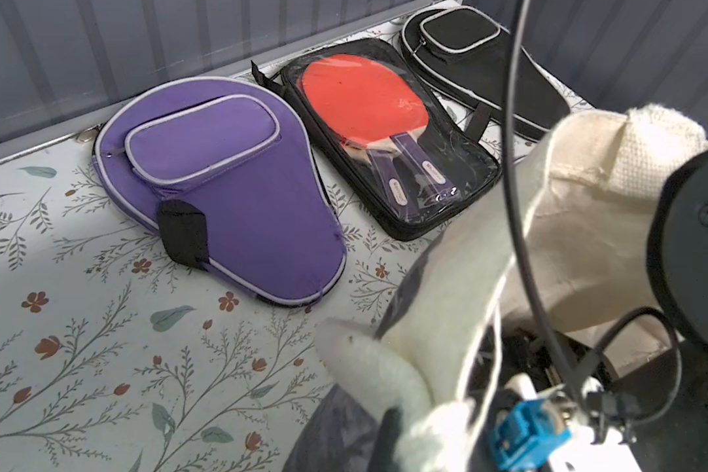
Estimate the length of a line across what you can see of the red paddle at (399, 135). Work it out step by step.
True span ≈ 23.8 cm
Edge pixels: (320, 59), (458, 192)
Span in pixels = √((458 - 320)² + (192 - 59)²) = 192 px
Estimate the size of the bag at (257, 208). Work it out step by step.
True span ≈ 28.0 cm
Edge pixels: (141, 94), (333, 283)
Span in pixels = √((333 - 141)² + (283 - 94)²) = 269 px
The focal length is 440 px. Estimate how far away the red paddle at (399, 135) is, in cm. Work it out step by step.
Depth = focal length × true span / span in pixels = 440 × 23.8 / 192 = 54.5 cm
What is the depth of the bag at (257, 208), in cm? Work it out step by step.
Depth = focal length × true span / span in pixels = 440 × 28.0 / 269 = 45.8 cm
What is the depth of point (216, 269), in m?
0.39
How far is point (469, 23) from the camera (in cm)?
69.0
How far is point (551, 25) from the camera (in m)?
0.76
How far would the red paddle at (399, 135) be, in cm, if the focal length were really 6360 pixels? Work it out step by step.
Depth = focal length × true span / span in pixels = 6360 × 23.8 / 192 = 788.4 cm
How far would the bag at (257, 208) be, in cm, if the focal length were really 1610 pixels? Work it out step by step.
Depth = focal length × true span / span in pixels = 1610 × 28.0 / 269 = 167.6 cm
